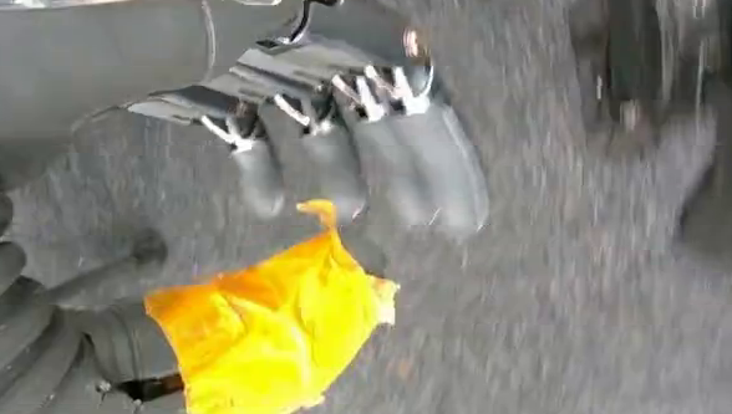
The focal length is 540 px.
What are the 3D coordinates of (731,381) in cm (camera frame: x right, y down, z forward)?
(55.6, 26.5, 78.8)

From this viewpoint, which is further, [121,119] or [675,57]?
[121,119]

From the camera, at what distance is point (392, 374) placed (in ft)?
3.007

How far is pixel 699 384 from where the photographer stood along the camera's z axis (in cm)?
80.0

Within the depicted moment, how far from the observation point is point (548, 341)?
0.845 meters

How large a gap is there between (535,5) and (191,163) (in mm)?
621

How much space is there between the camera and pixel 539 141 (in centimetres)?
79.6

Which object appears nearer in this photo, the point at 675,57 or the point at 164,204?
the point at 675,57

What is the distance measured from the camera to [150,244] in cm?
98.5

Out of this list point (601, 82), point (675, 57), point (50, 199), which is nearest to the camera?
point (675, 57)

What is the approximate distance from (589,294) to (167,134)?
0.750 meters

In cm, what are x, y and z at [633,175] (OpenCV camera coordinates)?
(39.8, -4.6, 77.3)

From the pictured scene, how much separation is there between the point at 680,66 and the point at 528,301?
2.125ft

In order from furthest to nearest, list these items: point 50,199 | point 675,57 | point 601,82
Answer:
point 50,199
point 601,82
point 675,57

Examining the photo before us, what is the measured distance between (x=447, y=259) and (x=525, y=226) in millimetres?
135

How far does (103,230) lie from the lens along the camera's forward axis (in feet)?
3.295

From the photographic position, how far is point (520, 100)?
0.792 meters

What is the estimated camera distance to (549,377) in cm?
85.3

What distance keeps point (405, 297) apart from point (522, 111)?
35.5cm

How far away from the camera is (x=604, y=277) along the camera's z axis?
0.808 meters

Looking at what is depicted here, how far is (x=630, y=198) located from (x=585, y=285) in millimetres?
150

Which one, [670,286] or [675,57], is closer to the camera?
[675,57]

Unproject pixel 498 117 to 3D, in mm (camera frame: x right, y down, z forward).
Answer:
(204, -138, 804)
